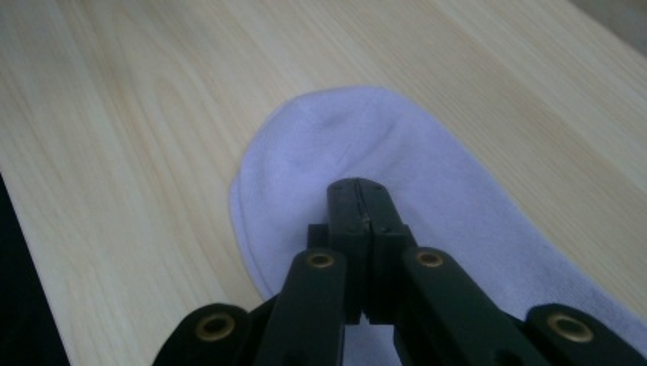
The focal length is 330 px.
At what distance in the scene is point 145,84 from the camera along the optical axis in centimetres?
13.8

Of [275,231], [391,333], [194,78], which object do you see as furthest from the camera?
[194,78]

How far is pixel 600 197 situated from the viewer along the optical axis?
0.394 ft

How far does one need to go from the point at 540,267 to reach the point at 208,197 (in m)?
0.12

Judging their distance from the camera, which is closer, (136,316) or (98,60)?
(136,316)

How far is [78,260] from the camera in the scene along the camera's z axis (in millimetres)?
112

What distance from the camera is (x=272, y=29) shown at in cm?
14.8

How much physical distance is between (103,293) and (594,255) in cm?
16.5

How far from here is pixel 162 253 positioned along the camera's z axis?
0.369 feet

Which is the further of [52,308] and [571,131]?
[571,131]

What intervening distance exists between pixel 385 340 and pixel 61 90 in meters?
0.16

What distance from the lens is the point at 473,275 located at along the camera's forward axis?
110mm

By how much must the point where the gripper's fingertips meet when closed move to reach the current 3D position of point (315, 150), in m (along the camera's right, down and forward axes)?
(-0.012, -0.019, 0.014)

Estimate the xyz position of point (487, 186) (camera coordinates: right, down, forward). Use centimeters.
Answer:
(6.0, 0.1, 12.1)

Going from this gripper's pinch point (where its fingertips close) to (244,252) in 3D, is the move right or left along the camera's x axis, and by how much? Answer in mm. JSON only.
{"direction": "left", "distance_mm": 35}

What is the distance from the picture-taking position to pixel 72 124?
131mm

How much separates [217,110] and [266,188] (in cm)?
4.0

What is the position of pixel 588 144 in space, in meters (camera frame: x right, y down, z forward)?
(0.103, -0.015, 0.128)

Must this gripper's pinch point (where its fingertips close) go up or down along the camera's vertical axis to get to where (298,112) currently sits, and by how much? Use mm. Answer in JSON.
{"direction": "up", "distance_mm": 35}

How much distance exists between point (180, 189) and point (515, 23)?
0.528 ft

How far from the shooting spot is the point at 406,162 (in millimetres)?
125

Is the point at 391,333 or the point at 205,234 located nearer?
the point at 391,333

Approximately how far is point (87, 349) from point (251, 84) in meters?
0.11

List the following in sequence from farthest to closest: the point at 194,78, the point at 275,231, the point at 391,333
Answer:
the point at 194,78 → the point at 275,231 → the point at 391,333

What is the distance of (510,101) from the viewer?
0.442 feet

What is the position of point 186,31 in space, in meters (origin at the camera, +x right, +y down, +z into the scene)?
(-0.061, -0.068, 0.148)

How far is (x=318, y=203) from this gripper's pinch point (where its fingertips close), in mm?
12
